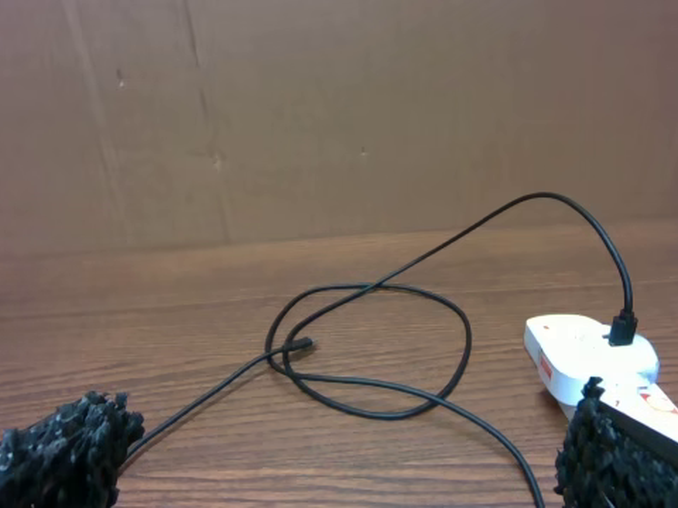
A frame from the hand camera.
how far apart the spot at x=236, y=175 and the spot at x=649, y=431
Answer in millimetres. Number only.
581
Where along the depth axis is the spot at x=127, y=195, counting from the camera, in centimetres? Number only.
62.5
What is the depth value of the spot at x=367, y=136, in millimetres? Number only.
581
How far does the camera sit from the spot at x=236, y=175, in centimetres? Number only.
60.8
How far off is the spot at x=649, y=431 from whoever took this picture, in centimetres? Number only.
7.4
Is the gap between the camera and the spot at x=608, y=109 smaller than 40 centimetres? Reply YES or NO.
NO
